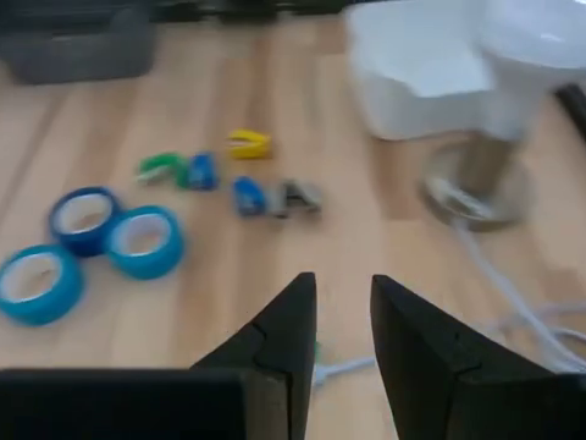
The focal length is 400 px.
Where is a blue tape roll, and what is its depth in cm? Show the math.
Location: (36, 287)
Endpoints: (10, 257), (65, 312)
Size in the image = √((65 − 10)² + (312 − 257)²) = 78 px
Physical size ≈ 6.4 cm
Depth = focal length × physical size ÷ size in the image = 400 × 6.4 ÷ 78 = 32.8 cm
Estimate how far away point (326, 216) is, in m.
0.364
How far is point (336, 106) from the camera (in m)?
0.453
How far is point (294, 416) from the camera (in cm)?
6.9
